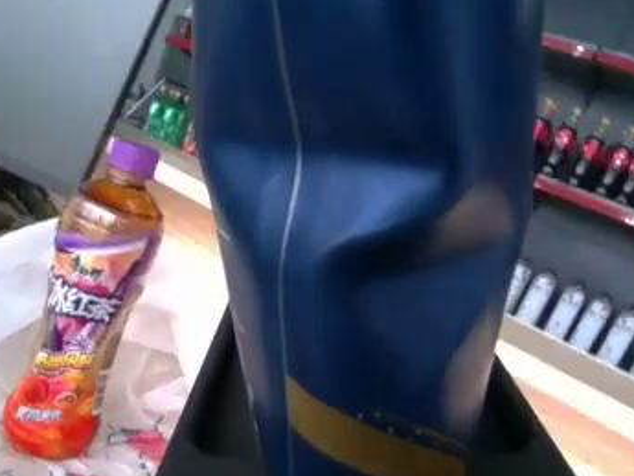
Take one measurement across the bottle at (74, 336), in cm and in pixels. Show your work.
Physical span ≈ 21.6 cm
Edges: (35, 456), (139, 144)
Span in pixels = √((139 − 35)² + (456 − 144)²) = 329 px
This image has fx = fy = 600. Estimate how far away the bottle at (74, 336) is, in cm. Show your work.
Distance from the camera = focal length × physical span / span in pixels = 600 × 21.6 / 329 = 39.4 cm
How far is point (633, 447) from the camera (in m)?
0.478
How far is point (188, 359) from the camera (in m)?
0.481
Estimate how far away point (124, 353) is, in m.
0.488
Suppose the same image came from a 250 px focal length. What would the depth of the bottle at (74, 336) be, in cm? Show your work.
Distance from the camera = focal length × physical span / span in pixels = 250 × 21.6 / 329 = 16.4 cm
